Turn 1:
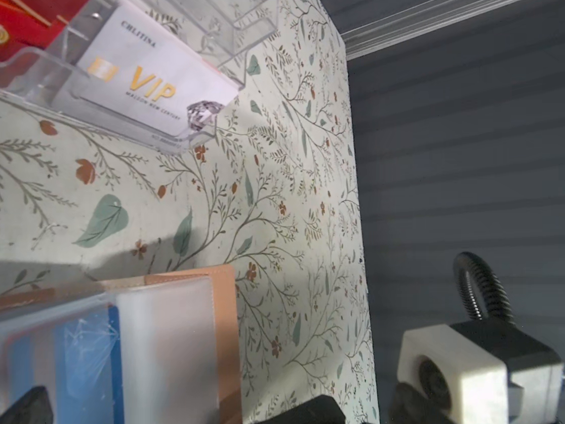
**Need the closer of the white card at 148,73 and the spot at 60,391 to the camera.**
The spot at 60,391

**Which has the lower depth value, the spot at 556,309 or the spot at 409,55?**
The spot at 556,309

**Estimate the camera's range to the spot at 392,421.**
9.9 centimetres

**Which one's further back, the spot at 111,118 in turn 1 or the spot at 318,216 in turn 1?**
The spot at 318,216 in turn 1

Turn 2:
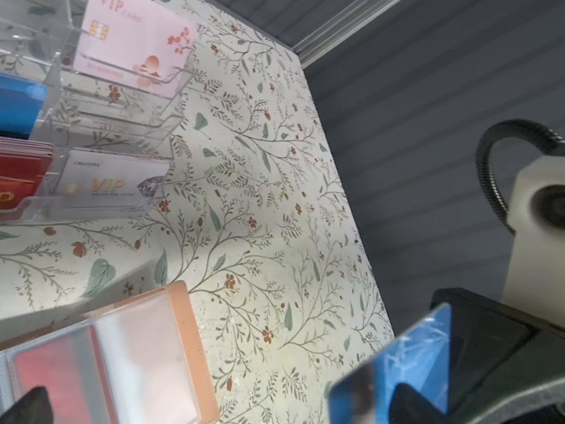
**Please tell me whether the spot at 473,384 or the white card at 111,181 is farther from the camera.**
The white card at 111,181

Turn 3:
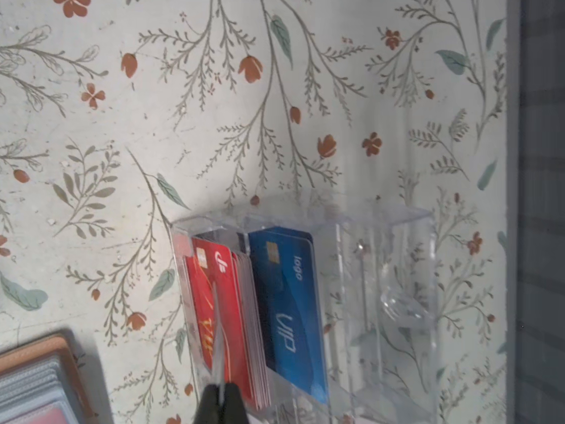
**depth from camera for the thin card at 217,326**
18.8 centimetres

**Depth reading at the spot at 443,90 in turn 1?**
68.9 centimetres

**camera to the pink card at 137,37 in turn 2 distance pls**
22.6 centimetres

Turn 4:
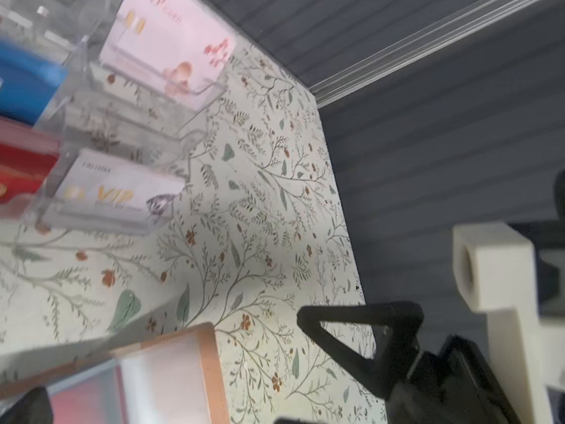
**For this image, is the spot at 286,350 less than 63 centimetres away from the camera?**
Yes

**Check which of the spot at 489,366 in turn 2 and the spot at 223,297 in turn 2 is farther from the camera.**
The spot at 223,297 in turn 2

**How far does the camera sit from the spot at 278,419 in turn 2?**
36.5 centimetres

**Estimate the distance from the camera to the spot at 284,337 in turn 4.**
41.6 centimetres

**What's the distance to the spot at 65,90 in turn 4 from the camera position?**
16.3 centimetres

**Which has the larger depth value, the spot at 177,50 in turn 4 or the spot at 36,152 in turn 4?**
The spot at 177,50 in turn 4

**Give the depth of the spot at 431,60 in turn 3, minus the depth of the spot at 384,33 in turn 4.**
-43.0 centimetres

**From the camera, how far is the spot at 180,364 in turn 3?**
22.3 centimetres

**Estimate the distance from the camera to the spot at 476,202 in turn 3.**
33.7 centimetres

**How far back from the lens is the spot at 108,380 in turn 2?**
21.0 centimetres

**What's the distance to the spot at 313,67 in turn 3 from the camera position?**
23.7 centimetres

